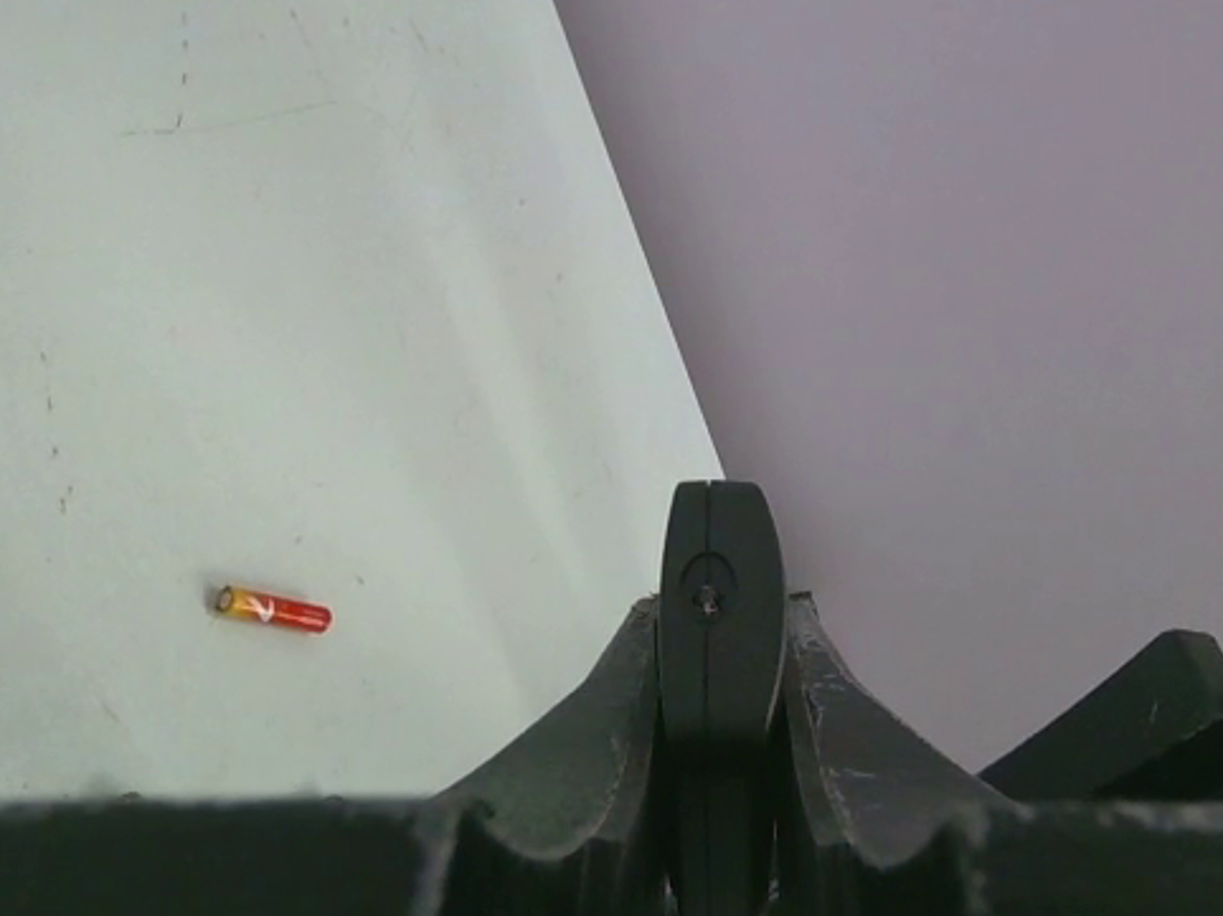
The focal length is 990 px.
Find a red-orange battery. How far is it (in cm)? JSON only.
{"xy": [239, 602], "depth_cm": 33.6}
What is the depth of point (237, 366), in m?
0.365
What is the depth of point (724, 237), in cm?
76.9
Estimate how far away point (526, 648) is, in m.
0.491
